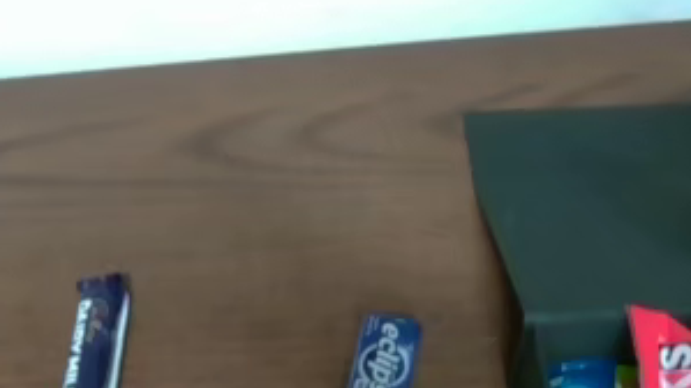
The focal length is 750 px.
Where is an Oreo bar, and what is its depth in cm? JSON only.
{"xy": [380, 386], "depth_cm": 46.0}
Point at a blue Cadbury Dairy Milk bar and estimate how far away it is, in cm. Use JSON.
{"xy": [102, 319], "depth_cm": 48.7}
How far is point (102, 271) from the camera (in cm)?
53.6
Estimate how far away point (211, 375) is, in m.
0.491
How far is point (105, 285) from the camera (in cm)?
50.4
